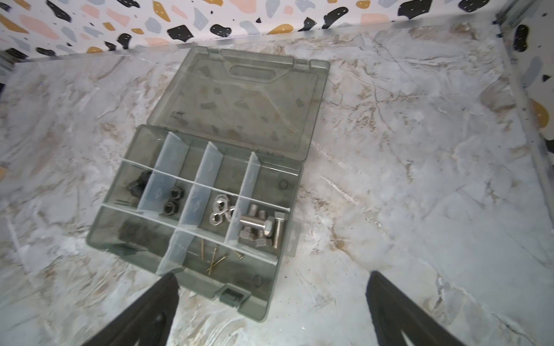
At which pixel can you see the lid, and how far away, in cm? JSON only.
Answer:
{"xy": [240, 98], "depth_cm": 38.3}

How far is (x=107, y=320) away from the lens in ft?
1.014

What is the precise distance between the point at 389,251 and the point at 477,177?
16.5 cm

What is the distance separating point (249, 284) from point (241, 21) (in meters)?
0.486

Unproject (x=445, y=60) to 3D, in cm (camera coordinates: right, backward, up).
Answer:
(30.1, -33.8, 18.2)

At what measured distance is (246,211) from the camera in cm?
30.5

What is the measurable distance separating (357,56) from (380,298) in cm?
40.0

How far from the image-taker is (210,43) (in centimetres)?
45.5

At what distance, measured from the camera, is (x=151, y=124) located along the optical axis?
379 millimetres

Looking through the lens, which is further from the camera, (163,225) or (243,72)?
(243,72)

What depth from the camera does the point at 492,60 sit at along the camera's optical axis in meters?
0.326

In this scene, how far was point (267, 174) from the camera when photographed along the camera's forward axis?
330mm

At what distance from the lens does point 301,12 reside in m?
0.399

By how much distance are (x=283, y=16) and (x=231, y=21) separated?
0.114 metres

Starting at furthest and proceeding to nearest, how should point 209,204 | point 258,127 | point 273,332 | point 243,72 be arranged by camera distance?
point 243,72 > point 258,127 > point 209,204 > point 273,332

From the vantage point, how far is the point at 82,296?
0.326 meters

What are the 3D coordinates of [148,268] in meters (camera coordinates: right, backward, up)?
(-0.177, -0.275, -0.128)

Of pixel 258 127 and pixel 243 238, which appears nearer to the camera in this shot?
pixel 243 238
